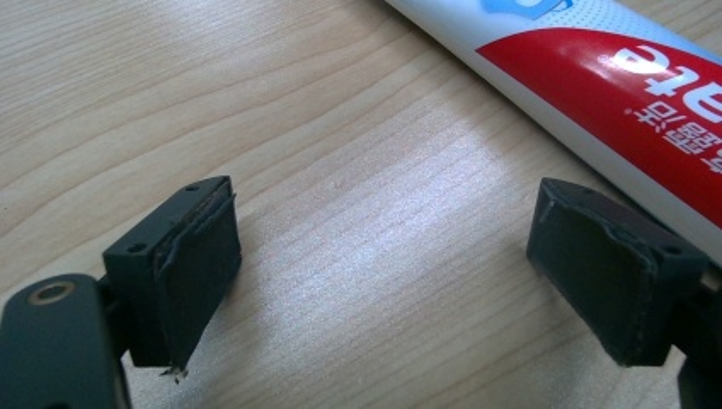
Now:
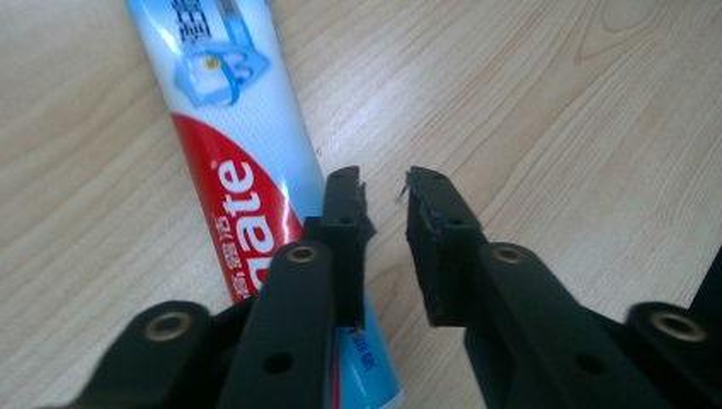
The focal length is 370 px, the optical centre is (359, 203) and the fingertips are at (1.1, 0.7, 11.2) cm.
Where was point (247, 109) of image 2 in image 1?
[589, 4]
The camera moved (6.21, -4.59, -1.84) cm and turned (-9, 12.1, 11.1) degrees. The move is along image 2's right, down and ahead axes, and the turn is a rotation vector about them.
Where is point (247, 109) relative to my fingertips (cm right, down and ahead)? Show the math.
In image 1: (589, 4)
Lens distortion: small
Corrected for the turn = (589, 4) rotated by (9, -12.1, -11.1) degrees = (464, -90)
Shift in x = 464 - 247 = 217 px
Pixels from centre = 464 - 359 = 105 px
Depth = (focal length * move right - pixels from centre * move ahead) / shift = (370 * 6.21 - 105 * (-1.84)) / 217 = (2297.7 - (-193.2)) / 217 = 2490.9 / 217 = 11.5 cm
Right of the camera = (x - centre x) * depth / focal length = (247 - 359) * 11.5 / 370 = -3.5 cm
Down from the camera = (y - centre y) * depth / focal length = (109 - 203) * 11.5 / 370 = -2.9 cm
From the fingertips = (right, down, depth) - fingertips = (-3.5, -2.9, 11.5) - (1.1, 0.7, 11.2) = (-4.6, -3.6, 0.3) cm
Between the fingers? no
